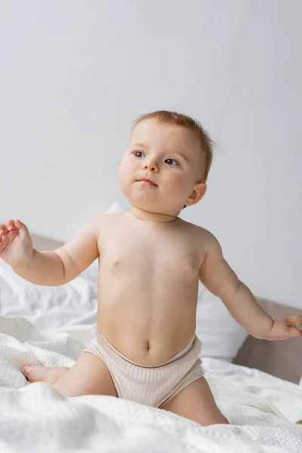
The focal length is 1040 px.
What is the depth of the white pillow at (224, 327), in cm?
235.0
